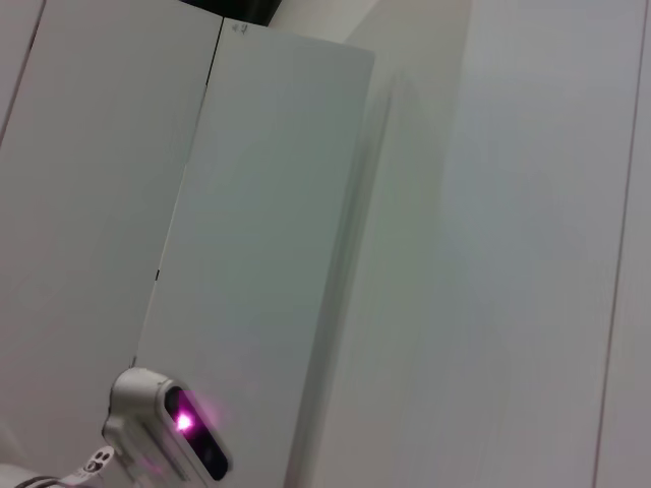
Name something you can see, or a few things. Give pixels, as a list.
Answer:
- pink light (184, 421)

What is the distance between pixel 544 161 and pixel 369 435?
1.812ft

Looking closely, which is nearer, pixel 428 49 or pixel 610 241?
pixel 610 241

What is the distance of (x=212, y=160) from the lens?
1.46 m

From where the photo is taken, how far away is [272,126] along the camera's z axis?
57.87 inches

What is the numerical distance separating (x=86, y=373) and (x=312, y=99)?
0.81 metres

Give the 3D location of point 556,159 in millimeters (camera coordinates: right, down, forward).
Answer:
(266, -104, 735)

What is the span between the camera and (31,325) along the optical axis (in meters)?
1.34

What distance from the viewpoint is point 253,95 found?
1484 millimetres

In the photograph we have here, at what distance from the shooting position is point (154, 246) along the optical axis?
1.42 metres

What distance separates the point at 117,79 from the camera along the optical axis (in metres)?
1.44

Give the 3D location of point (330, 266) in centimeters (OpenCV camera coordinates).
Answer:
(-0.6, 4.7, 141.8)

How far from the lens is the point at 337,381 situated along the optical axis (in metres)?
1.26

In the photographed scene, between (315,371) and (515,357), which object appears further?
(315,371)

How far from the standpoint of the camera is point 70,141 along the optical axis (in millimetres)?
1397

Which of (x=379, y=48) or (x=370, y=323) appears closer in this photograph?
(x=370, y=323)

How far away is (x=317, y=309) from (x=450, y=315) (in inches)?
22.25

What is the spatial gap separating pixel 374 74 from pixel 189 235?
603 millimetres
